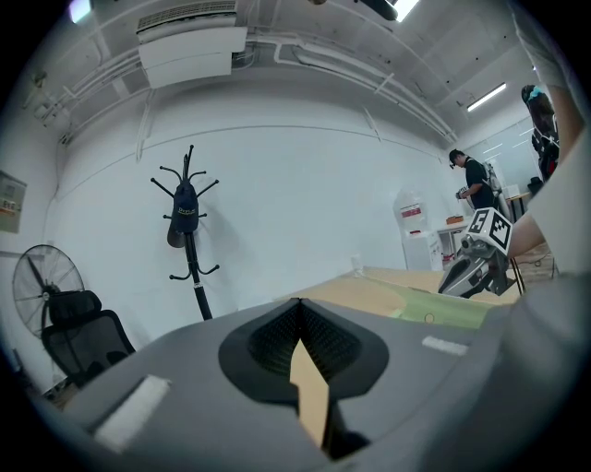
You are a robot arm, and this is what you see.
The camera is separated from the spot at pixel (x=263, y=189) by 0.93 m.
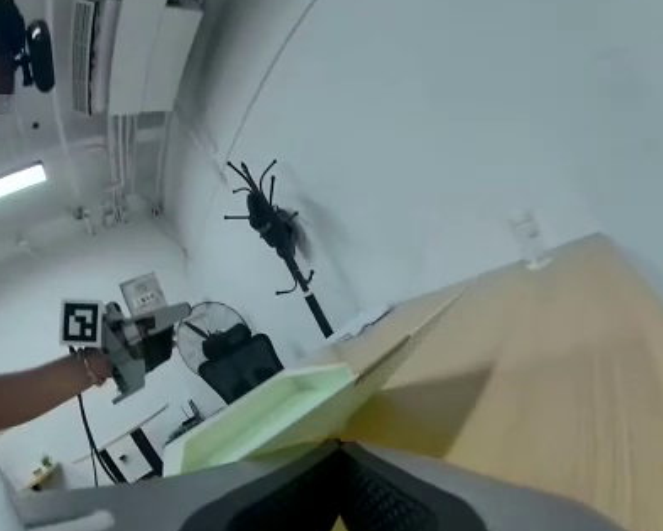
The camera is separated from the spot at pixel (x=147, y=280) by 2.76 m.
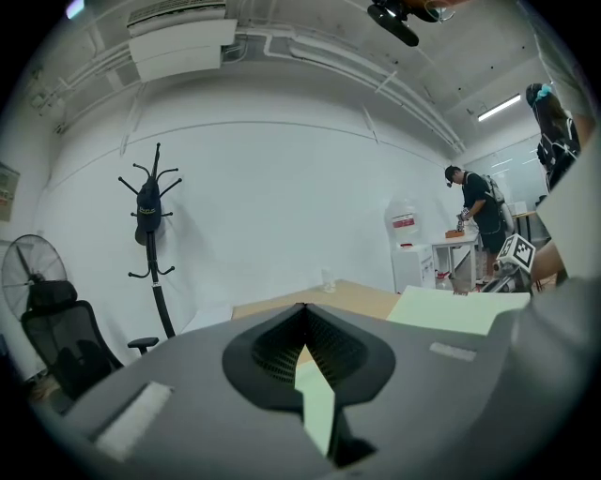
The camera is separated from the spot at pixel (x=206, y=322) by 0.53 m.
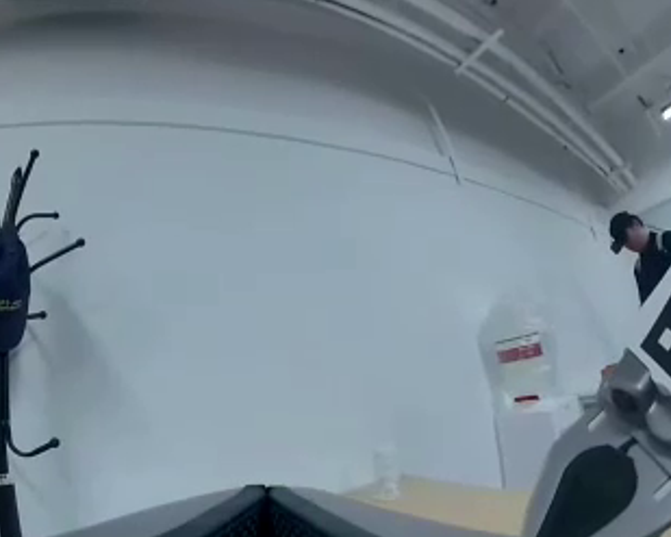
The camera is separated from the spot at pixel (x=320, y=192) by 1.31 m.
